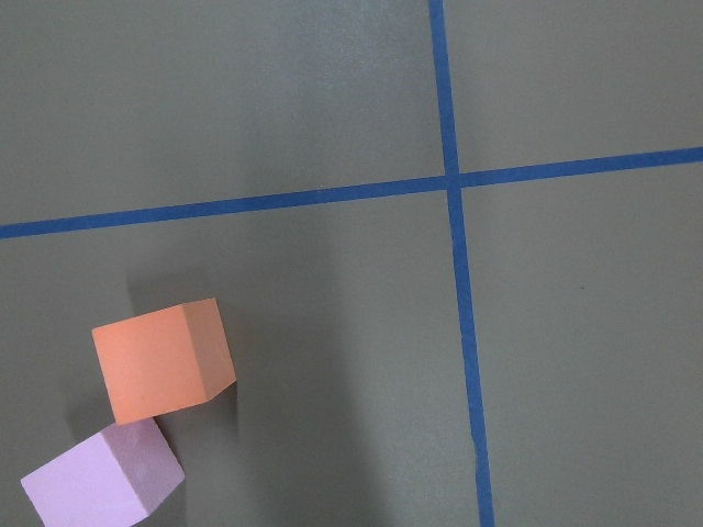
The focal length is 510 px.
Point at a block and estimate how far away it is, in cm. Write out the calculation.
Location: (165, 359)
Edges: (104, 377), (226, 344)
Size in the image = sqrt((226 - 104)**2 + (377 - 344)**2) = 126 px
Physical size ~ 8.0 cm
Depth = focal length * physical size / size in the image = 510 * 8.0 / 126 = 32.4 cm
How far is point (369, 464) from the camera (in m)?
0.36
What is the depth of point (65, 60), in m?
0.38
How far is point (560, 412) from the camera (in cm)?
35.4
